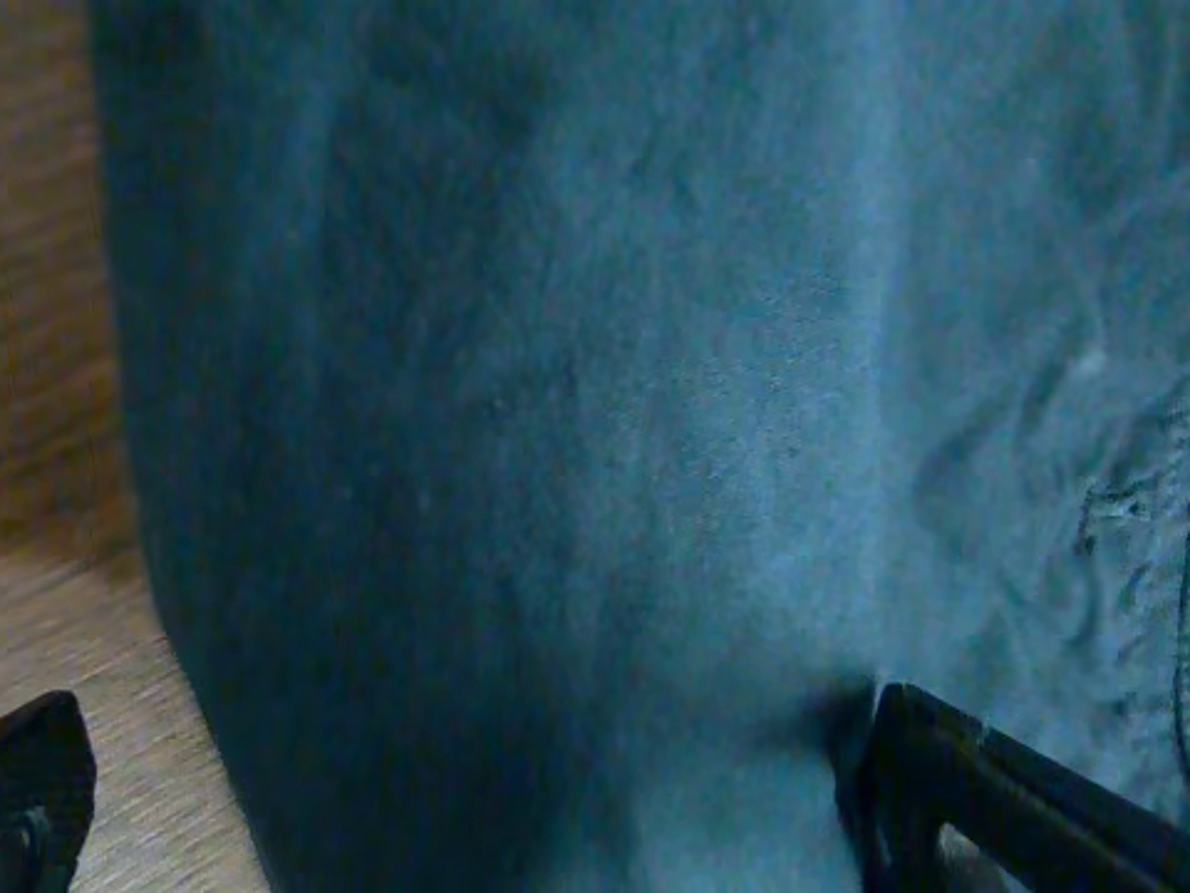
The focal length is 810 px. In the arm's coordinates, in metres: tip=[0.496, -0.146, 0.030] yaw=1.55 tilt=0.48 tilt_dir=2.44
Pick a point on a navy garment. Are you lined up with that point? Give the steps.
Navy garment: at (700, 326)
Where the gripper would land: (408, 638)
Gap right in the image ~ 0.049 m
Gap up in the image ~ 0.051 m
Image right, in the arm's axes = (cos(yaw), sin(yaw)) = (cos(1.55), sin(1.55)) = (0.021, 1.000)
Image up, in the arm's axes = (-sin(yaw), cos(yaw)) = (-1.000, 0.021)
Move = gap right * image right + gap up * image up = 0.049 * (0.021, 1.000) + 0.051 * (-1.000, 0.021) = (-0.050, 0.050) m
Goal = tip + move = (0.496, -0.146) + (-0.050, 0.050) = (0.446, -0.096) m
Distance to move = sqrt((-0.050)**2 + 0.050**2) = 0.071 m
Lined up (within 0.02 m)? 0.071 >= 0.02, so no
